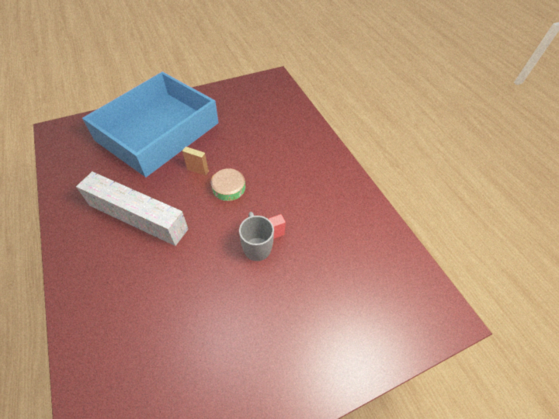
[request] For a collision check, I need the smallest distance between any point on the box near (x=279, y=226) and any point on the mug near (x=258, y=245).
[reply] 0.7 cm
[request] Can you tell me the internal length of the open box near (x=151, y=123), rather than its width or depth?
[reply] 26.1 cm
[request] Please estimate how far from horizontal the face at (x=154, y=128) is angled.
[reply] 0°
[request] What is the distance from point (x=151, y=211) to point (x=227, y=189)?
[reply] 18.5 cm
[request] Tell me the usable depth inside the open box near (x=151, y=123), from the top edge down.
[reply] 7.2 cm
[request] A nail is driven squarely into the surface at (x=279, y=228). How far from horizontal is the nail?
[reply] 1°
